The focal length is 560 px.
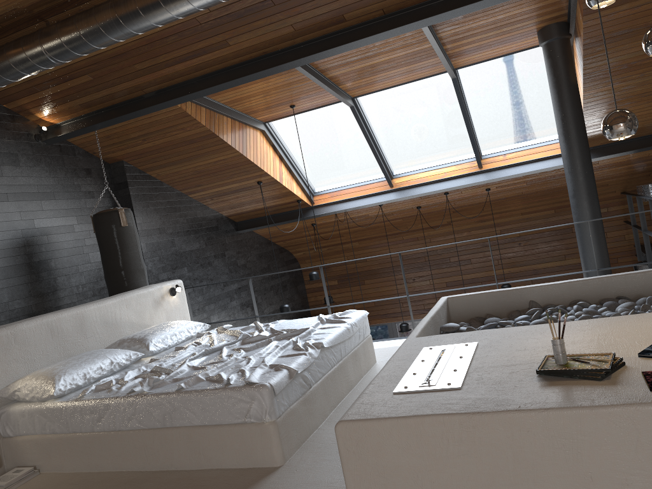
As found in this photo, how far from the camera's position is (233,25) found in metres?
4.82

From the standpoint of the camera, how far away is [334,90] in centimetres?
666

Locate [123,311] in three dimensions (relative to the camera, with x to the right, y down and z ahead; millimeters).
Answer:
(-1711, 571, 4764)

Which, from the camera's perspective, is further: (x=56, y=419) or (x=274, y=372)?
(x=56, y=419)

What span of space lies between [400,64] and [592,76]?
201cm

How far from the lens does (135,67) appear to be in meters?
5.32

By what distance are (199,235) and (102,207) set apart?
5.60 feet

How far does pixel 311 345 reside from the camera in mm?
3503

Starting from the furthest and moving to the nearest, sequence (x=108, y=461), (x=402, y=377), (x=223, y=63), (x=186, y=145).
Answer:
(x=186, y=145) > (x=223, y=63) > (x=108, y=461) > (x=402, y=377)

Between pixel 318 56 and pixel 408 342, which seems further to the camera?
pixel 318 56

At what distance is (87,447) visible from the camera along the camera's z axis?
10.9ft

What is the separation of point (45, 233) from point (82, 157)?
1162 mm

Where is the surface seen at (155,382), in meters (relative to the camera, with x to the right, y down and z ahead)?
(-1.00, 0.82, 3.32)

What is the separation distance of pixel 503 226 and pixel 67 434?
816 centimetres

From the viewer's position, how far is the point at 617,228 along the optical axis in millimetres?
9359

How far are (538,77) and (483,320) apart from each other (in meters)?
3.86

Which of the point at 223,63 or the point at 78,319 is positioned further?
the point at 223,63

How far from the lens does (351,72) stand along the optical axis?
6.38 meters

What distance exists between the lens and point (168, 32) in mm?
4865

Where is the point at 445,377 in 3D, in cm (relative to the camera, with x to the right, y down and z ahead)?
(54, 61, 255)

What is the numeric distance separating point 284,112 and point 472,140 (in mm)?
2515

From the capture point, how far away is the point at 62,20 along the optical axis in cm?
449

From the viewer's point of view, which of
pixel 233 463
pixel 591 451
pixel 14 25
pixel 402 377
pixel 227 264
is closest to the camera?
pixel 591 451
